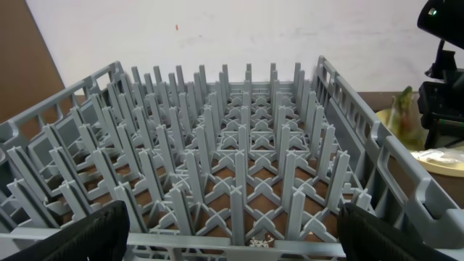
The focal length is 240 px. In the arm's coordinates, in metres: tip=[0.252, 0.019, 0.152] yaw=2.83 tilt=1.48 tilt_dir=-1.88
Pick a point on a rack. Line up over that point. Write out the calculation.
Rack: at (232, 145)
Spot straight below the gripper: below the picture
Offset right in the picture ≈ -0.008 m
Offset up in the picture ≈ 0.257 m
Picture right, in the arm's axes = (cos(yaw), sin(yaw)) = (cos(2.83), sin(2.83)) = (-0.952, 0.307)
Picture up, in the arm's axes = (-sin(yaw), cos(yaw)) = (-0.307, -0.952)
Move = offset right · picture right + offset up · picture up = -0.008 · (-0.952, 0.307) + 0.257 · (-0.307, -0.952) = (-0.071, -0.247) m
New position = tip + move = (0.252, 0.019) + (-0.071, -0.247) = (0.181, -0.228) m
Distance to move = √((-0.071)² + (-0.247)²) = 0.257 m
Lined up before moving (within 0.02 m)? 0.257 ≥ 0.02, so no
